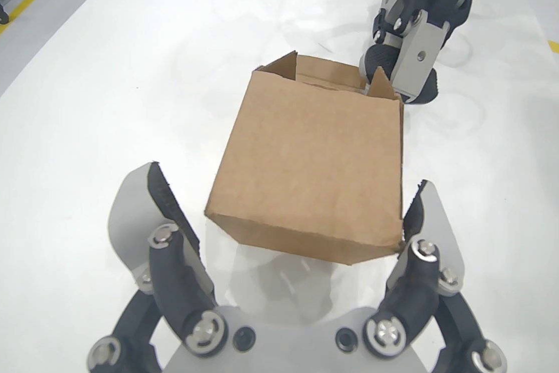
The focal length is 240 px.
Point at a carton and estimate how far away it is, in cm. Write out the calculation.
Location: (312, 162)
Endpoints: (228, 140), (402, 174)
Apparent size = sqrt((402 - 228)**2 + (174 - 140)**2) = 177 px
True size ~ 8.3 cm
Distance from the camera = focal length * true size / apparent size = 240 * 8.3 / 177 = 11.3 cm
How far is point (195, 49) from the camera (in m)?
0.24
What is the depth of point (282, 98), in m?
0.12
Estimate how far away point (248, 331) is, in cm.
6.1
